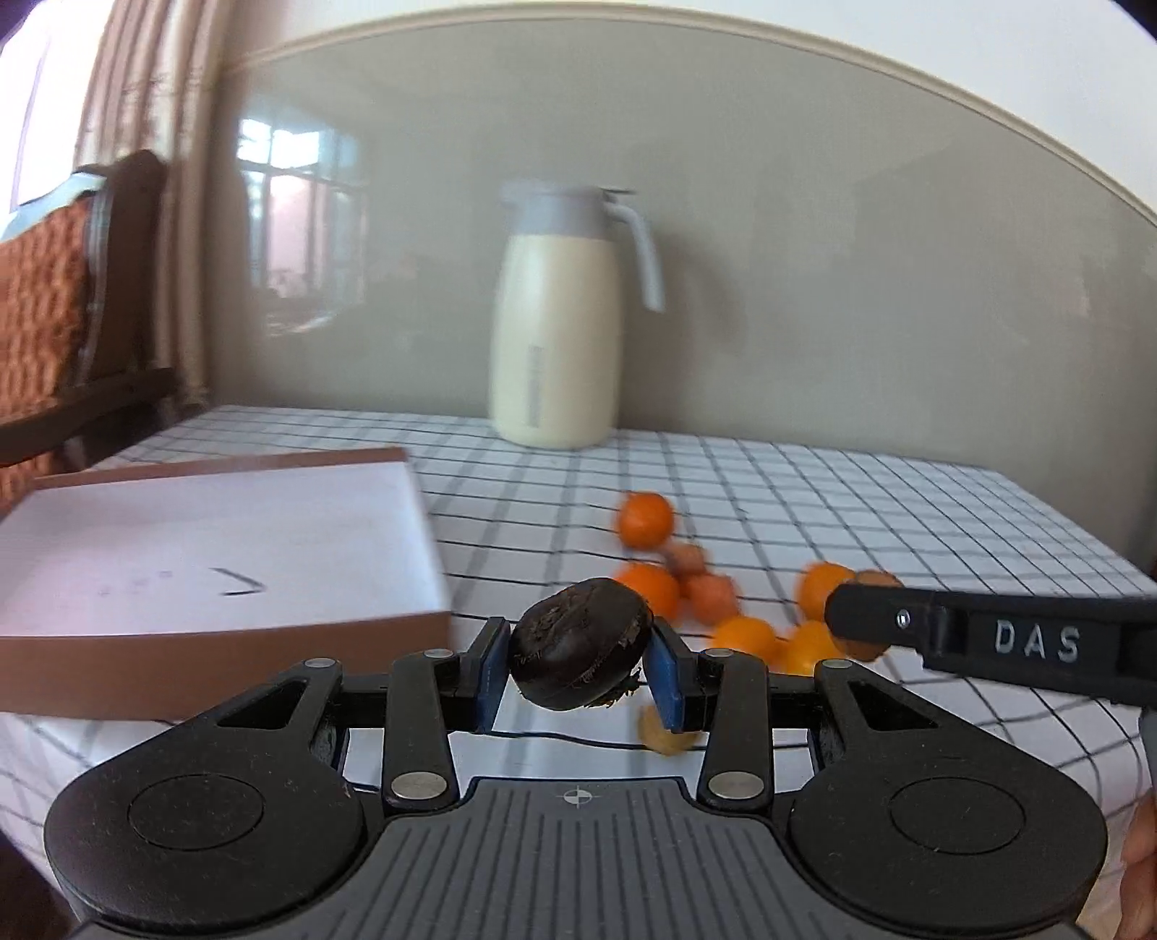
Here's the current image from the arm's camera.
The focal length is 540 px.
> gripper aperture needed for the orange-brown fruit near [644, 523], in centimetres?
3.8
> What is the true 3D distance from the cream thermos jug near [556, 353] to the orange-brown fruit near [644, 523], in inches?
9.2
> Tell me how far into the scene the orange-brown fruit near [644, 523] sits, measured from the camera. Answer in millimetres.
348
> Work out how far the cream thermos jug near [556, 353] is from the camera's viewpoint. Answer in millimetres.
510
